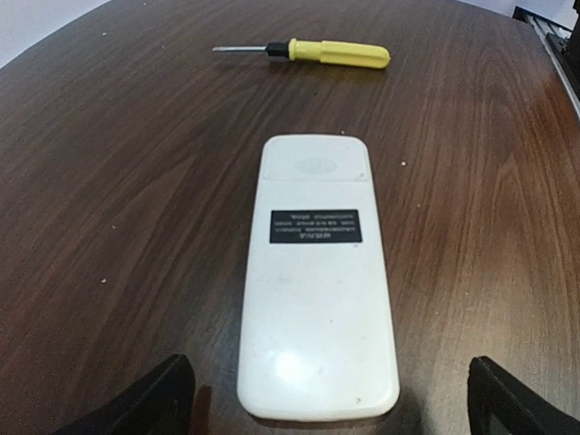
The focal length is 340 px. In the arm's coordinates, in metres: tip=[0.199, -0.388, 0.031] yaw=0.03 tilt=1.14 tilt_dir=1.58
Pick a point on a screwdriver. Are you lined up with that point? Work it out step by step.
Screwdriver: at (325, 52)
Where the gripper would land if lowered vertically: (329, 383)
Error right in the picture ~ -0.004 m
Error up in the picture ~ 0.235 m
Picture right, in the arm's axes = (cos(yaw), sin(yaw)) = (cos(0.03), sin(0.03)) = (1.000, 0.030)
Picture up, in the arm's axes = (-sin(yaw), cos(yaw)) = (-0.030, 1.000)
Move = error right * picture right + error up * picture up = -0.004 * (1.000, 0.030) + 0.235 * (-0.030, 1.000) = (-0.011, 0.235) m
Goal = tip + move = (0.199, -0.388) + (-0.011, 0.235) = (0.188, -0.153) m
Length of the move = sqrt((-0.011)**2 + 0.235**2) = 0.235 m
Lined up (within 0.02 m)? 0.235 >= 0.02, so no
